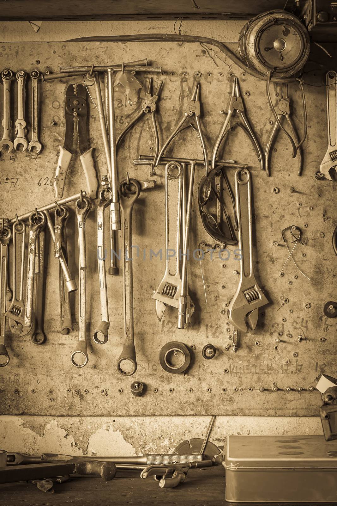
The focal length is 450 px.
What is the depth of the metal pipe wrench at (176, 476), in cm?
183.9
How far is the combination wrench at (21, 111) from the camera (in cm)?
223.0
